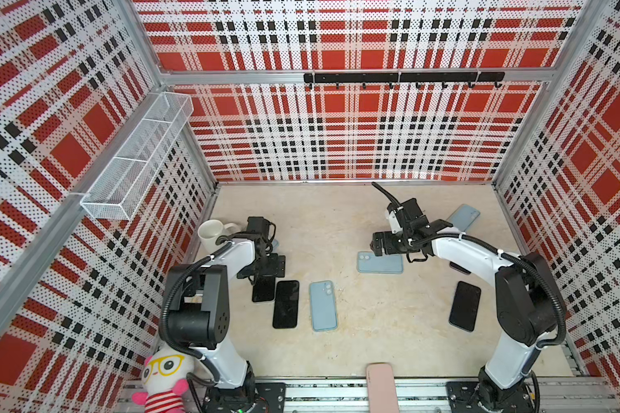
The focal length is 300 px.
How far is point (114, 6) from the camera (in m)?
0.75
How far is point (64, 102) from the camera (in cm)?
61.7
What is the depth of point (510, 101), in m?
1.00
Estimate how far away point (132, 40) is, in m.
0.81
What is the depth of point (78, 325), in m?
0.65
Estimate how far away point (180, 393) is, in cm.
70.8
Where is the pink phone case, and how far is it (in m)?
(383, 406), 0.724 m
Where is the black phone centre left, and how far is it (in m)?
(287, 292), 0.929 m
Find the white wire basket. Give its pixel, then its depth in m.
(115, 193), 0.695 m
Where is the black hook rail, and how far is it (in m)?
(469, 78), 0.897 m
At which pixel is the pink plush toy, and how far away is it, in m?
(162, 400), 0.696 m
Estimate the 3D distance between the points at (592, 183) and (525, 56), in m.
0.41
